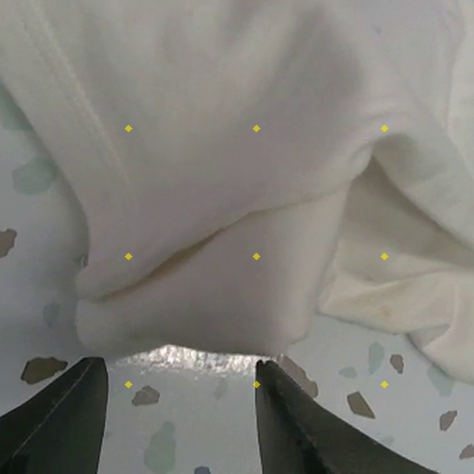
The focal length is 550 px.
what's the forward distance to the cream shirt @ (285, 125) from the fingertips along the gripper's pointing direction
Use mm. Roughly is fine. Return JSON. {"value_mm": 28}
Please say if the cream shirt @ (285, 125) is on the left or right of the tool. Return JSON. {"value": "right"}
